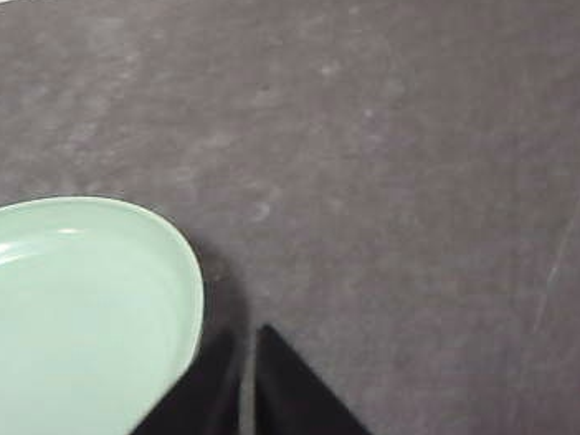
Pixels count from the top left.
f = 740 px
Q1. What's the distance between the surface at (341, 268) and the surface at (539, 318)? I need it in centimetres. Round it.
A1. 8

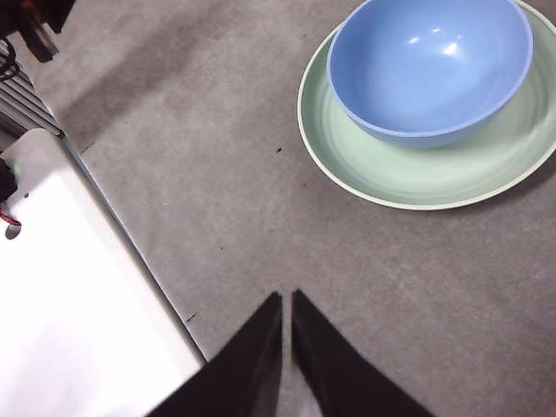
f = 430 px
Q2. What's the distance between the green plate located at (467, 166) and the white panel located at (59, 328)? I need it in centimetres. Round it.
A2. 36

